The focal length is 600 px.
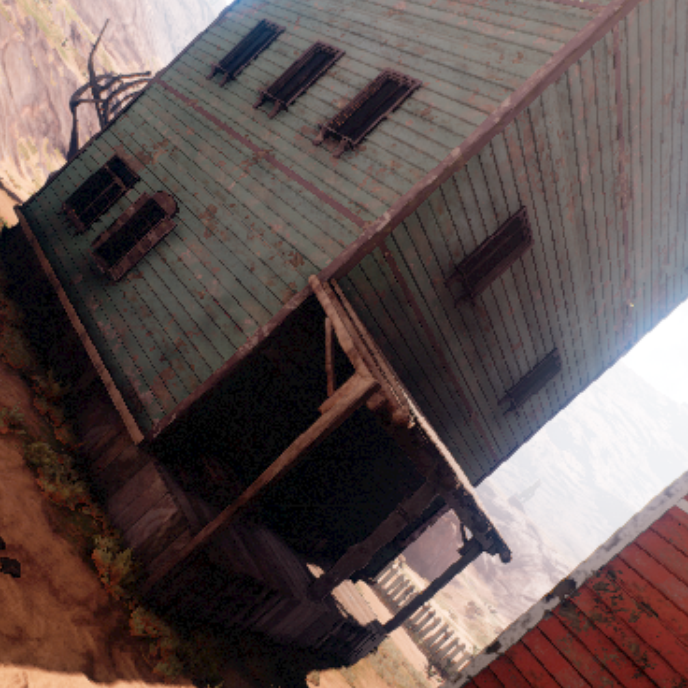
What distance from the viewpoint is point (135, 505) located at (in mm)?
7094

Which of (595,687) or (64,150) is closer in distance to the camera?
(595,687)

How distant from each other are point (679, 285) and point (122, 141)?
12.2m

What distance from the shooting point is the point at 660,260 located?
1270cm

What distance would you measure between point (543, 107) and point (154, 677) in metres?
8.24

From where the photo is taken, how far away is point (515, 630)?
600 centimetres

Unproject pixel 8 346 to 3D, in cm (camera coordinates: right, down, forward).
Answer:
(-516, 7, 884)

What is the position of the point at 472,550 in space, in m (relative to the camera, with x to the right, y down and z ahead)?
(2.40, 3.96, 11.20)

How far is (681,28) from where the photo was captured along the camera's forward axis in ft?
30.1

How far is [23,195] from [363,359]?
19.6 m

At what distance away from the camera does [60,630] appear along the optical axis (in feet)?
15.7

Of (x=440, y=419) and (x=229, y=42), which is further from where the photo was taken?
(x=229, y=42)

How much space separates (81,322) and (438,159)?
19.5 feet

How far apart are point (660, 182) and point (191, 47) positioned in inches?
375

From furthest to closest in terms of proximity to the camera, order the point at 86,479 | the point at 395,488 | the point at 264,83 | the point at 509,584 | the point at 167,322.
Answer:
the point at 509,584
the point at 395,488
the point at 264,83
the point at 167,322
the point at 86,479

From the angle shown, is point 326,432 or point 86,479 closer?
point 326,432

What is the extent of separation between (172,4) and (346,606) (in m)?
86.9

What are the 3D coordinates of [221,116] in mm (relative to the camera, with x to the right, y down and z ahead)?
(-2253, -4009, 11135)

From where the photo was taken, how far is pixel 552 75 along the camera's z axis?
8.19 meters

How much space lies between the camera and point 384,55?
992cm

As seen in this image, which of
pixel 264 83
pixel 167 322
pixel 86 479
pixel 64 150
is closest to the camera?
pixel 86 479

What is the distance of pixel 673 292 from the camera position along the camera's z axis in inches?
548

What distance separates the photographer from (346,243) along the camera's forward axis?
8.03 m
